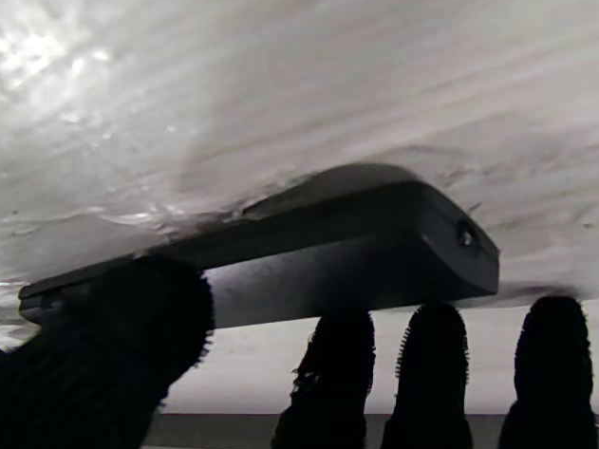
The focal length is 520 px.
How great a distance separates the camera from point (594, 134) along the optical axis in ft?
0.24

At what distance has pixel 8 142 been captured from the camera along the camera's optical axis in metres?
0.10

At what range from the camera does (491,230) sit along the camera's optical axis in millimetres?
105

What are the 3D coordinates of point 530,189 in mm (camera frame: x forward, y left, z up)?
(90, -42, 7)

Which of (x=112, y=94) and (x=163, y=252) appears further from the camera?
(x=163, y=252)

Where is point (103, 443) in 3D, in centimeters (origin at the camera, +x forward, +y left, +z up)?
(6.4, 2.3, -2.6)

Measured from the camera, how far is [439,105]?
0.07m

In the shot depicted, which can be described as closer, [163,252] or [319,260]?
[319,260]

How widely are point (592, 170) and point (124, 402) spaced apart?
79mm

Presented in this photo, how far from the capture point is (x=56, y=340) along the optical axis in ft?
0.22

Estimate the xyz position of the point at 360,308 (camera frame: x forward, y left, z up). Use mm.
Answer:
(116, -14, -19)

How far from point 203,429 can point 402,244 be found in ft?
2.21

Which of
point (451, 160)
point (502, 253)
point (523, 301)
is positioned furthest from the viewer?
point (523, 301)

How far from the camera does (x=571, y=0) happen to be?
55 millimetres

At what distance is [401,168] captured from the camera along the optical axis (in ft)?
0.29

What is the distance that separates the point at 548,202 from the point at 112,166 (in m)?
0.08

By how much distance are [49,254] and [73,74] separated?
8.5 cm

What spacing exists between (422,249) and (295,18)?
1.72 inches

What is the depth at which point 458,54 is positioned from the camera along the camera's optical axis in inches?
2.54

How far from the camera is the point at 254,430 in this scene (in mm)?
625

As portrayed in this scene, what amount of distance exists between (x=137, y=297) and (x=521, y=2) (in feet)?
0.20

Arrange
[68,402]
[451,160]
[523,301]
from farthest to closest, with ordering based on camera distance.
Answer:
1. [523,301]
2. [451,160]
3. [68,402]

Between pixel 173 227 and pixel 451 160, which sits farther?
pixel 173 227
